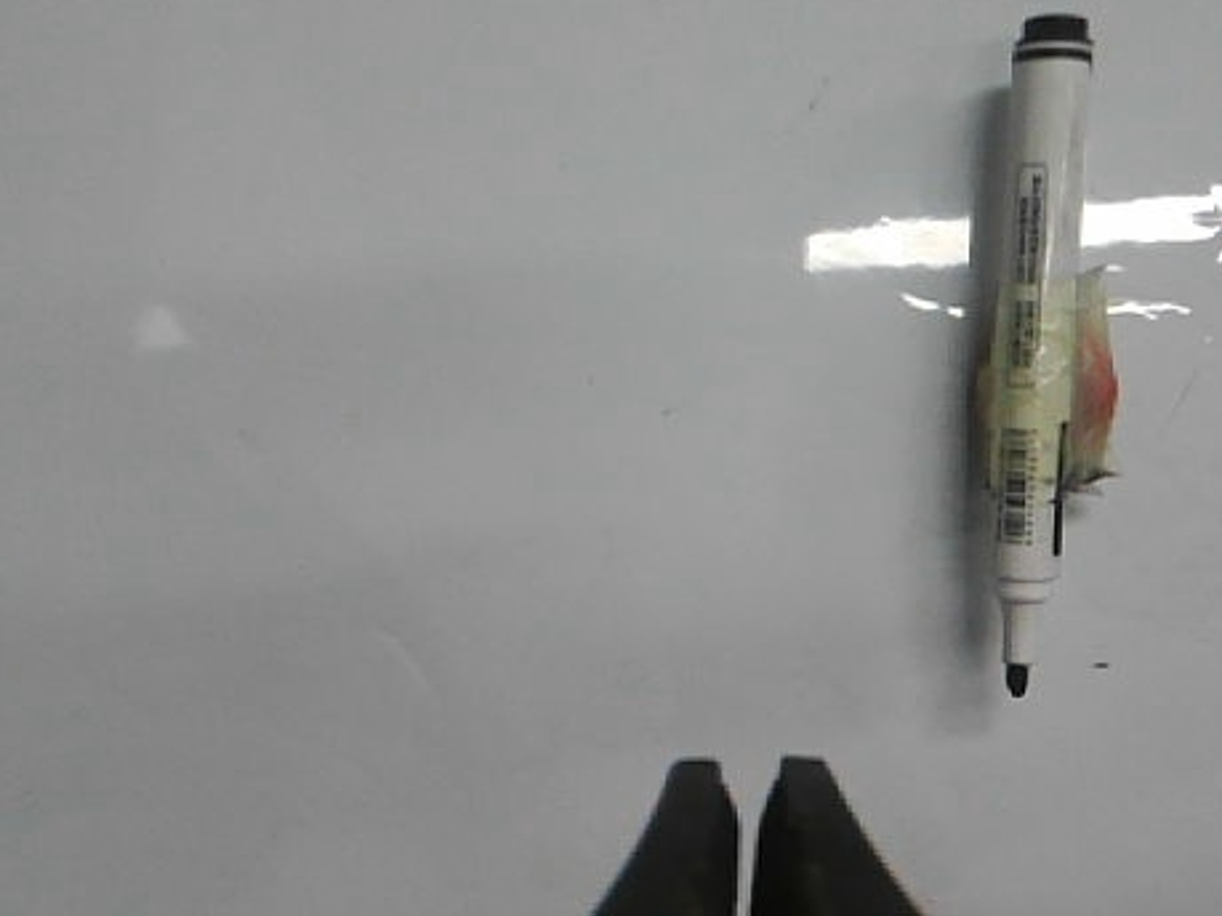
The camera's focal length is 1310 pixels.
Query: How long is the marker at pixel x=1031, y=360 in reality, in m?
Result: Estimated 0.134 metres.
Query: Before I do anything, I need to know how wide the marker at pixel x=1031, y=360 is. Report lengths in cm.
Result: 1.6 centimetres, roughly.
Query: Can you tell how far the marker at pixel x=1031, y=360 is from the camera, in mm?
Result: Roughly 258 millimetres.
